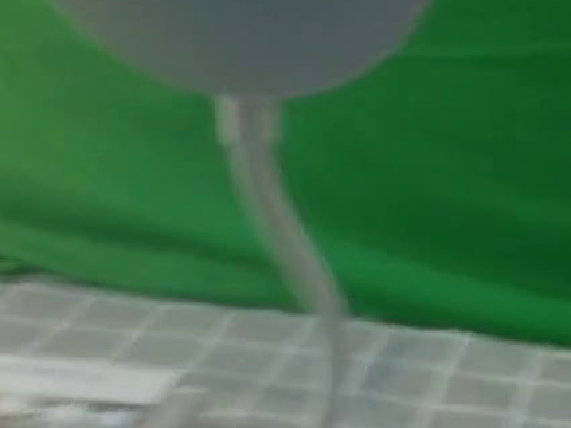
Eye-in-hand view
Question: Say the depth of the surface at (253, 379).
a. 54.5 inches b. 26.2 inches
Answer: b. 26.2 inches

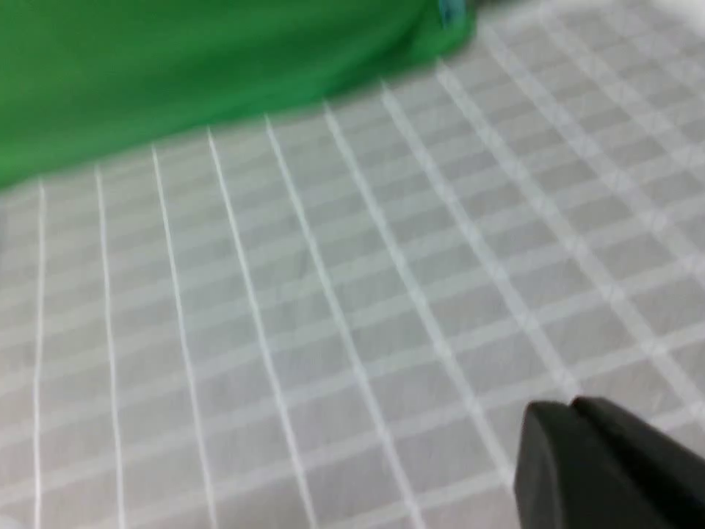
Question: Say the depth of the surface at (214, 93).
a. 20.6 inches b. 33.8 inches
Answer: a. 20.6 inches

